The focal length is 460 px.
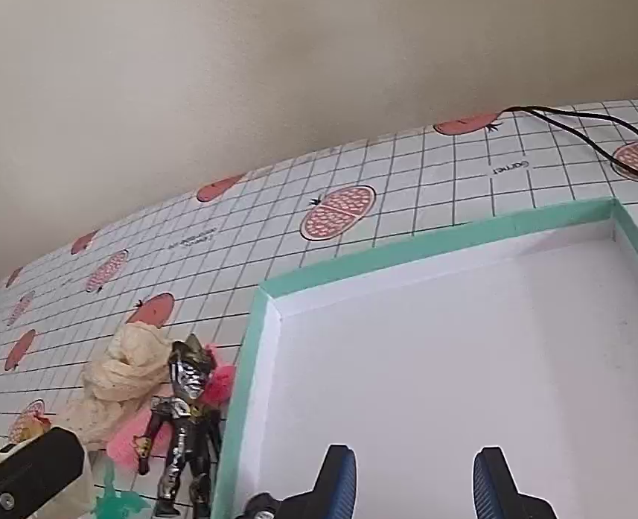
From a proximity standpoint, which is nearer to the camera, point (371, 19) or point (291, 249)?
point (291, 249)

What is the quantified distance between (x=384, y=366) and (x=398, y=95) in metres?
0.353

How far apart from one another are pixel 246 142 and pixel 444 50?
0.275 meters

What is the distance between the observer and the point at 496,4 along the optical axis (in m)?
0.392

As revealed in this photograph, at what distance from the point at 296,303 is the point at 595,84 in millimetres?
389

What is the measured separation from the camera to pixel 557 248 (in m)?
0.252

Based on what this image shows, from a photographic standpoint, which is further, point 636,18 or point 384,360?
point 636,18

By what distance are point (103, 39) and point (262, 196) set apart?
0.344 m

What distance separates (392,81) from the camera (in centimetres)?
48.5

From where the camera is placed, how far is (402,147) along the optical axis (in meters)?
0.430

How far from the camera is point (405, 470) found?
0.195 m

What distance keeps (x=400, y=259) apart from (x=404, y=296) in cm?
2.3

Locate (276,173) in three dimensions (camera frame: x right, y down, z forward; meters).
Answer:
(-0.049, -0.096, 0.503)

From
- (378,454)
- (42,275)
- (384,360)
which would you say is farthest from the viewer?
(42,275)

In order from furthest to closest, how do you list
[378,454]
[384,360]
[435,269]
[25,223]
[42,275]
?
1. [25,223]
2. [42,275]
3. [435,269]
4. [384,360]
5. [378,454]

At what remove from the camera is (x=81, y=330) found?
464 mm

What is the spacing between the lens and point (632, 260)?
0.213m

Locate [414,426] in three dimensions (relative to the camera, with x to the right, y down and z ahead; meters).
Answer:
(0.046, 0.081, 0.210)

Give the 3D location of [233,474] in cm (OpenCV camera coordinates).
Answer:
(-4.7, 10.6, 21.2)

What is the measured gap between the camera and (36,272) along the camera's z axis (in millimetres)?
730

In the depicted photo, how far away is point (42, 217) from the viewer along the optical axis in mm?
805

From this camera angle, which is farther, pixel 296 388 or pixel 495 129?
pixel 495 129

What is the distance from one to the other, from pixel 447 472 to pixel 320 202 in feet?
0.910
